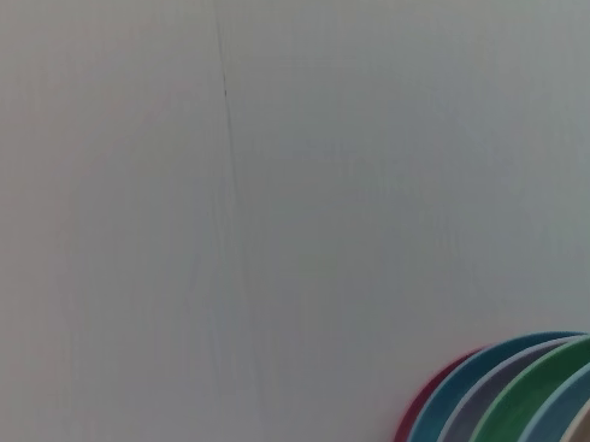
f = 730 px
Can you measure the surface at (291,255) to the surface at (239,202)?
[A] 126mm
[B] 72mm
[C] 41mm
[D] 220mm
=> C
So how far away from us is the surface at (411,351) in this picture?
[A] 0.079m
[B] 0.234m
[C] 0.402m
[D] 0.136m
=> C
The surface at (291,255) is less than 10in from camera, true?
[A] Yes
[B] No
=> B
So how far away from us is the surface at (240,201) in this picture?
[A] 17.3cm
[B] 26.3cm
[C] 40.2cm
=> C
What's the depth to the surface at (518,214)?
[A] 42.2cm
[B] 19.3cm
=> A
